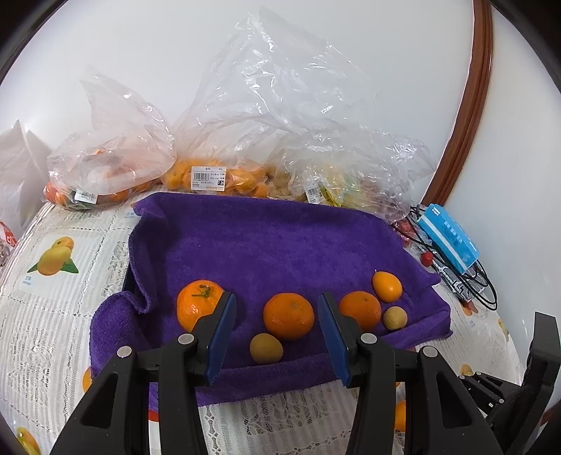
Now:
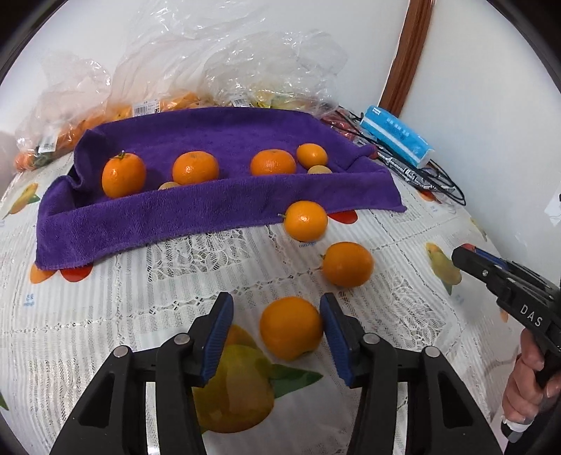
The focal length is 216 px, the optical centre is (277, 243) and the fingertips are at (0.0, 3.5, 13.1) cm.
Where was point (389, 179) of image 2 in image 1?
[448, 316]
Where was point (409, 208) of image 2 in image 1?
[454, 330]
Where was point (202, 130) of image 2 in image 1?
[276, 227]
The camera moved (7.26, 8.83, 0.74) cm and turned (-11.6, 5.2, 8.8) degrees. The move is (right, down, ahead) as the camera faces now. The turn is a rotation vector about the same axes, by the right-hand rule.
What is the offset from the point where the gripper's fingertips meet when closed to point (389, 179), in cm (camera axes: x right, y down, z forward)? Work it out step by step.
In image 1: (448, 316)
Lens distortion: too large to triangulate
Estimated depth ≈ 21.3 cm
Right of the camera ≈ 12.8 cm
Down from the camera ≈ -7.3 cm
From the fingertips = (right, down, depth) − fingertips = (12.8, -7.3, 21.3) − (0.0, 3.5, 13.1) = (12.8, -10.8, 8.2) cm
Between the fingers? no
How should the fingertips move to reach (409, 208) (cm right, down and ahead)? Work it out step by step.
In image 1: (454, 330)
Lens distortion: too large to triangulate
Estimated depth ≈ 25.6 cm
Right of the camera ≈ 18.4 cm
Down from the camera ≈ -4.9 cm
From the fingertips = (right, down, depth) − fingertips = (18.4, -4.9, 25.6) − (0.0, 3.5, 13.1) = (18.4, -8.4, 12.5) cm
Between the fingers? no
